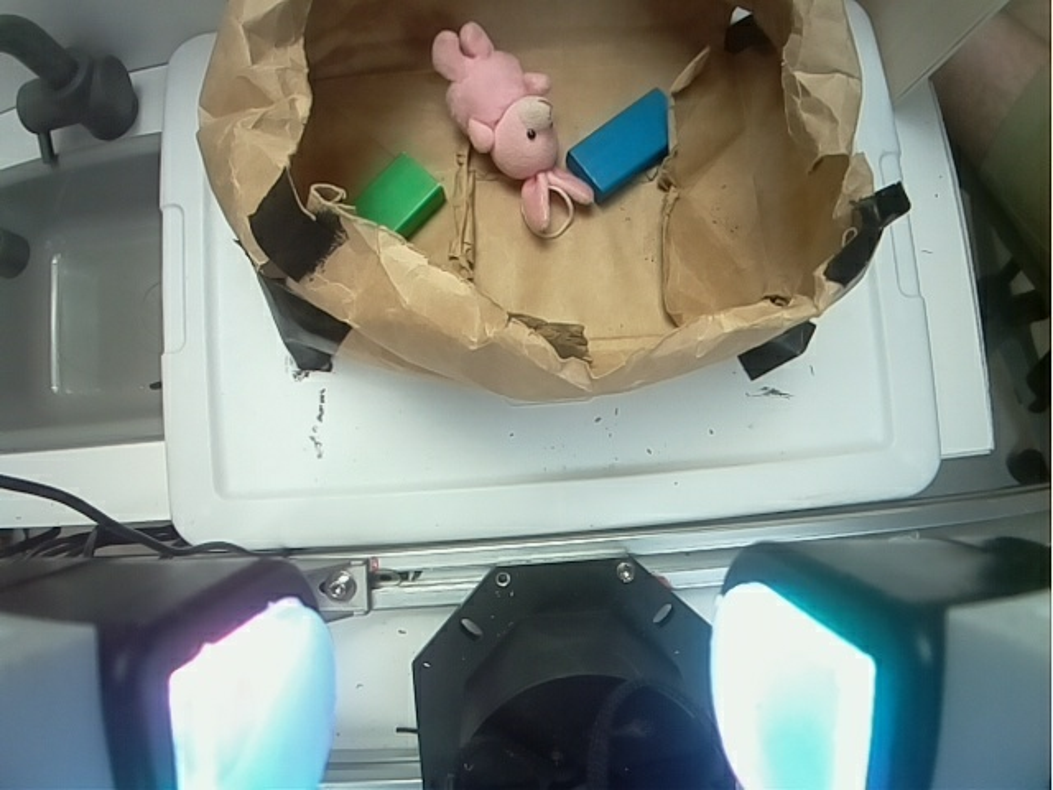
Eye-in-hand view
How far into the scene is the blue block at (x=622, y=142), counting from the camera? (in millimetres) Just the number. 273
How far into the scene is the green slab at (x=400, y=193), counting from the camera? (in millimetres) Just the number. 270
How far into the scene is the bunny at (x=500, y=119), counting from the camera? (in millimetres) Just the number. 258
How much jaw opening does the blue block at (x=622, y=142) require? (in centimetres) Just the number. 3.1
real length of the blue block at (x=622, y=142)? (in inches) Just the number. 2.3
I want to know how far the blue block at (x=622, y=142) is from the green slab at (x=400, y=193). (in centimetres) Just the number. 11.6
